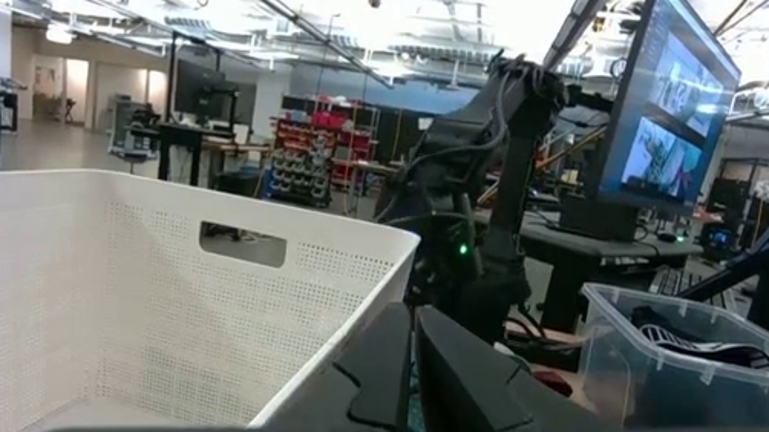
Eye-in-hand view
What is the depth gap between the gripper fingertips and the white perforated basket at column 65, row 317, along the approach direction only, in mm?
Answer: 259 mm.
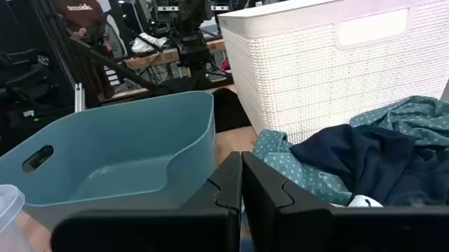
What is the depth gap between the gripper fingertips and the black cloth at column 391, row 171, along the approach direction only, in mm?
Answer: 107 mm.
